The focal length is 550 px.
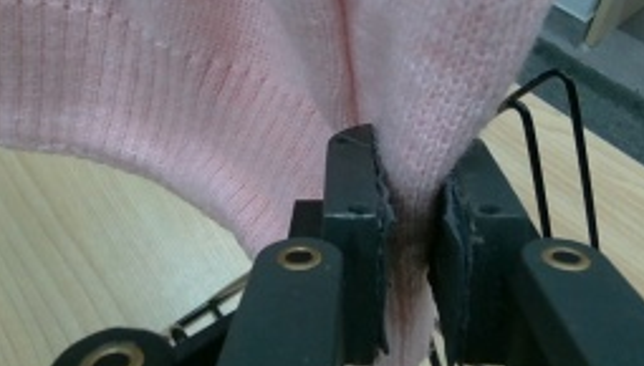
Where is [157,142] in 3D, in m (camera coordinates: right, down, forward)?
(-0.050, -0.013, 0.171)

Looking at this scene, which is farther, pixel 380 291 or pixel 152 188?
pixel 152 188

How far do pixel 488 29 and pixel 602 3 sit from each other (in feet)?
4.748

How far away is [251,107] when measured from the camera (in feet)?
0.523

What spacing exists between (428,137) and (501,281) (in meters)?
0.024

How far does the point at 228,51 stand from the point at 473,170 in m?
0.089

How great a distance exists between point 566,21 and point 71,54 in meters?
1.472

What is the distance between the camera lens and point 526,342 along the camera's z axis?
0.071 metres

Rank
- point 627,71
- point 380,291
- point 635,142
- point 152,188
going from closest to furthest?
point 380,291
point 152,188
point 635,142
point 627,71

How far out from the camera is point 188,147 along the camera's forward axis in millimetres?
171

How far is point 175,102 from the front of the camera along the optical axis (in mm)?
166

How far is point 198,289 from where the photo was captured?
0.340 m

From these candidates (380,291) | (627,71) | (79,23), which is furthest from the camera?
(627,71)

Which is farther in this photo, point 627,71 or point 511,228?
point 627,71

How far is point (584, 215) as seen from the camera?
1.202 feet

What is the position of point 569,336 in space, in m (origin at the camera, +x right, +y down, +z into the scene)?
(0.026, 0.016, 0.057)

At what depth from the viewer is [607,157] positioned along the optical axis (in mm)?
397

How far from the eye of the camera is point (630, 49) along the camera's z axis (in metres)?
1.372

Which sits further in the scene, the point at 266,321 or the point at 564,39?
the point at 564,39

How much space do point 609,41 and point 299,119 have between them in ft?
4.953

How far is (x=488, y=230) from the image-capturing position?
0.247 feet

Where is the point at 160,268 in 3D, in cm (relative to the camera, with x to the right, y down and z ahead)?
(-9.8, 5.2, 34.8)

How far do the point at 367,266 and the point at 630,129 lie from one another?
1329 millimetres
